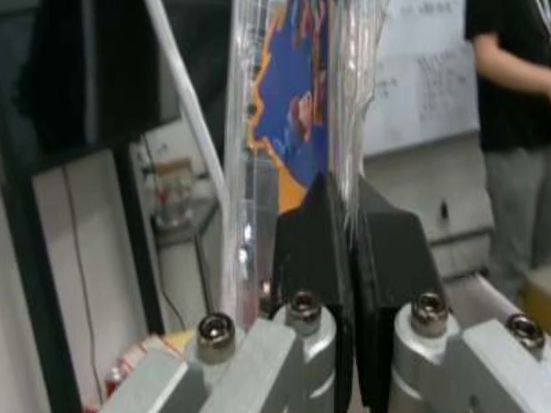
- what is distance of the spot at pixel x=159, y=222 to the camera
Give it in metres. Format: JSON
- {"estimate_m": 1.83}
- In this image, which is closer: the spot at pixel x=27, y=339 or the spot at pixel x=93, y=188? Format: JSON
- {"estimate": "spot at pixel x=27, y=339"}
- In this photo, does the spot at pixel x=49, y=16 lie less than 0.6 metres from the point the shot was taken from? Format: JSON
- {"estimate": false}
- Guess how far the spot at pixel x=534, y=218 is from the lens. Give it in metres. Format: JSON
- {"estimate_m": 1.75}
- Is the spot at pixel x=506, y=212 more than 3.2 metres from where the picture was taken? Format: JSON
- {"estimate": false}
- What is the true 3D distance from the spot at pixel x=93, y=188 to the spot at pixel x=27, y=339? Give it in metres. Format: JSON
- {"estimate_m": 0.36}
- Depth reading at the spot at pixel x=435, y=194? Give it in metres. Format: JSON
- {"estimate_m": 2.82}
- The spot at pixel x=49, y=16 from the spot at pixel x=506, y=212, distance? Give it in metres. Format: JSON
- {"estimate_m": 1.64}
